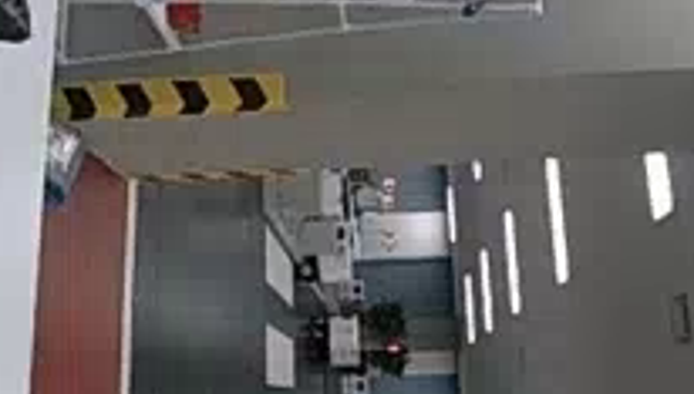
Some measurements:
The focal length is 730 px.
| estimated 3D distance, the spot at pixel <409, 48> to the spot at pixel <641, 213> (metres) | 2.82 |
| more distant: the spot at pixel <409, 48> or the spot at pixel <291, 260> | spot at pixel <291, 260> |
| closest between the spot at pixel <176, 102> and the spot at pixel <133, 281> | spot at pixel <176, 102> |
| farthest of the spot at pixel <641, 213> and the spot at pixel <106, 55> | spot at pixel <641, 213> |
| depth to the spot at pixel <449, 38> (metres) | 2.33 |
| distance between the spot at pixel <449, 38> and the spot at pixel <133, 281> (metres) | 1.86 |
